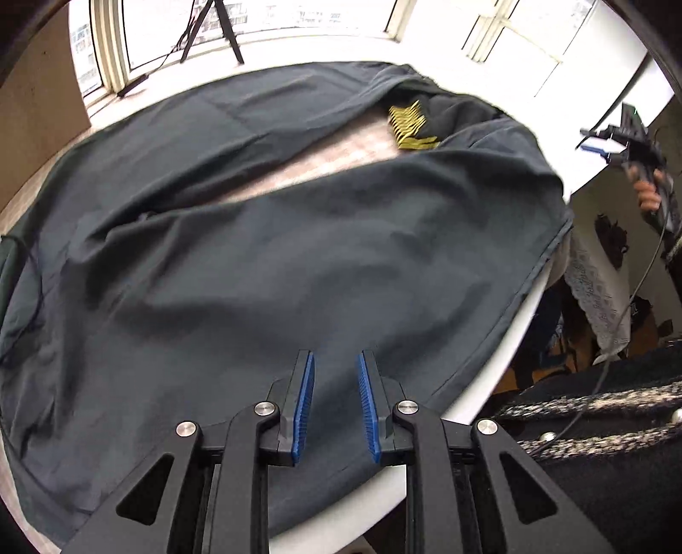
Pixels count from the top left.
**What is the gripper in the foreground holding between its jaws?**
It isn't holding anything between its jaws.

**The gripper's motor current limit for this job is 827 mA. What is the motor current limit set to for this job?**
827 mA

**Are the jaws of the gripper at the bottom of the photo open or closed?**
The jaws are open, with a gap between them.

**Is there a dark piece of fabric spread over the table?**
Yes, there is.

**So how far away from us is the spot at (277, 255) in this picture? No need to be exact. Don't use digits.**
eighteen centimetres

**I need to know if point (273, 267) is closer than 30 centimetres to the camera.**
yes

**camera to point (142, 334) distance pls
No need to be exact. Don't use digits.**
fourteen centimetres

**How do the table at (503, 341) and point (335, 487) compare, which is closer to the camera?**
point (335, 487)

